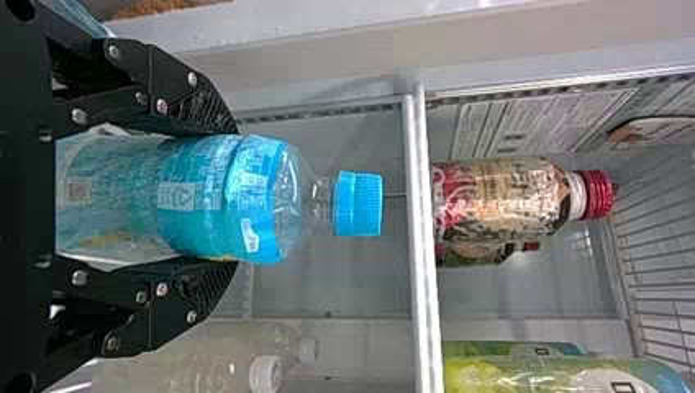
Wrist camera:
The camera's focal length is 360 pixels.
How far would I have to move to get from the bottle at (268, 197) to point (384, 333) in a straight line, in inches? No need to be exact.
18
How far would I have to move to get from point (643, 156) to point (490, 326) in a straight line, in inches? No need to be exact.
11
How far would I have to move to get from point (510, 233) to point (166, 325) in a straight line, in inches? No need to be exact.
9
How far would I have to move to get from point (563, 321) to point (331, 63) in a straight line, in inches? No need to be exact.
19
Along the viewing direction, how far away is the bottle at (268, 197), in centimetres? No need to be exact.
15
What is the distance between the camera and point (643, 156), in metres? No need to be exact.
0.40
